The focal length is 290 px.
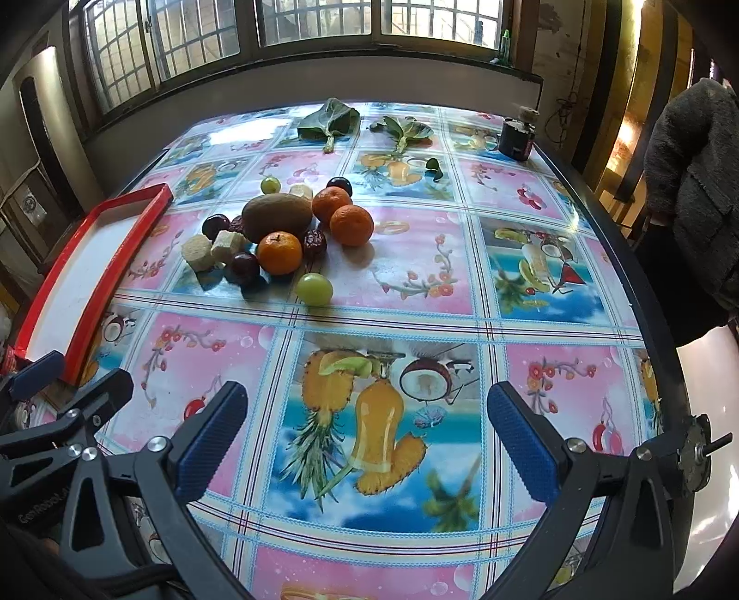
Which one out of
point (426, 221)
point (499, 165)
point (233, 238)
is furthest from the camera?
point (499, 165)

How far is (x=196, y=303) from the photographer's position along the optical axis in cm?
21.4

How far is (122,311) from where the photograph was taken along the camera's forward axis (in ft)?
0.69

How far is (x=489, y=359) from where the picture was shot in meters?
0.18

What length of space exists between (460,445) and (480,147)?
445 millimetres

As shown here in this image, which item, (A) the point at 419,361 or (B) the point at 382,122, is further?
(B) the point at 382,122

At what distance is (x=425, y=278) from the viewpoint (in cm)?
22.4

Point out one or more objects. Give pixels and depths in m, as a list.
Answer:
- table [416,277]: 0.225 m

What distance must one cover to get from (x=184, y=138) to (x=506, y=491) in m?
0.79

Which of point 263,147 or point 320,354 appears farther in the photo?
point 263,147

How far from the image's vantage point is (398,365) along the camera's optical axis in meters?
0.18

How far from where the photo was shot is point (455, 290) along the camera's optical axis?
8.53 inches

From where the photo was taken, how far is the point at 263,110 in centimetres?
48.9

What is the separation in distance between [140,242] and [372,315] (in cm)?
30.0

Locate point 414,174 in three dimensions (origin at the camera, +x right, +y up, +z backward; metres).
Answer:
(0.060, 0.160, -0.323)

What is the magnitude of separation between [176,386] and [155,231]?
0.757ft

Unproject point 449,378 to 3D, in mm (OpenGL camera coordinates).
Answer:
(54, -48, -174)

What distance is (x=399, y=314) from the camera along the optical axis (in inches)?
8.04
